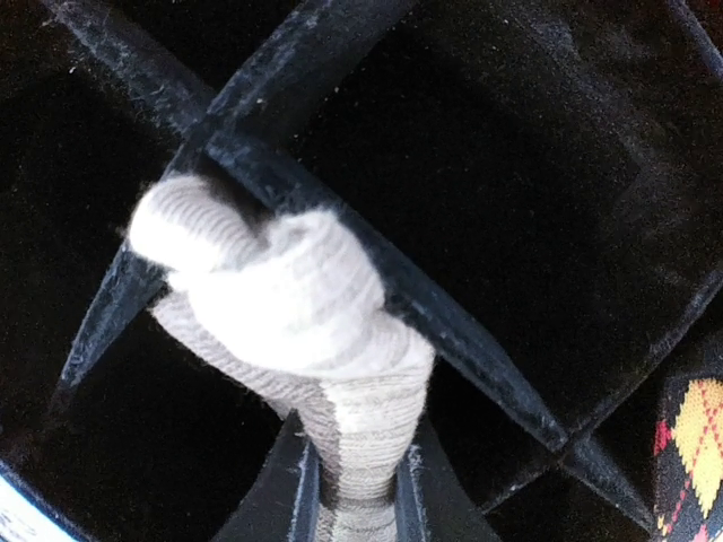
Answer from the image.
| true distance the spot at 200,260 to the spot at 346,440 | 38 millimeters. |
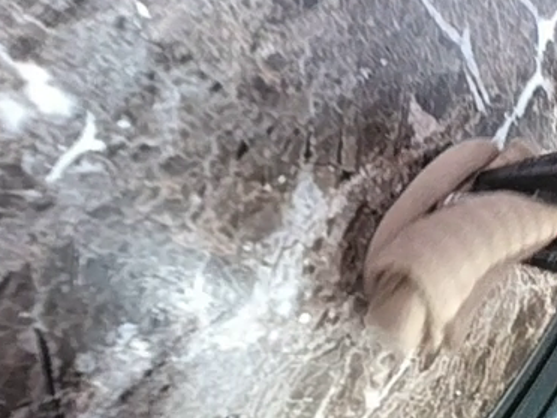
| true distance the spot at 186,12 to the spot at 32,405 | 103 millimeters. |
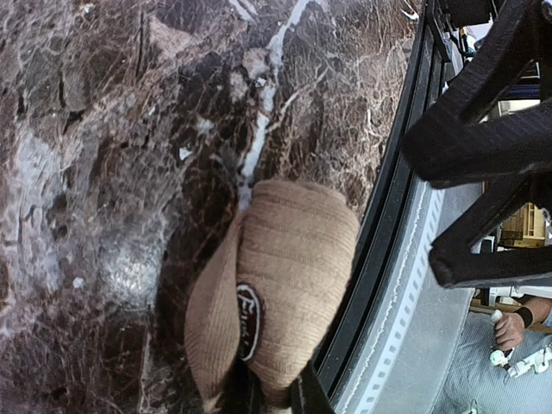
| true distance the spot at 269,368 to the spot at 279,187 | 49 millimeters. |
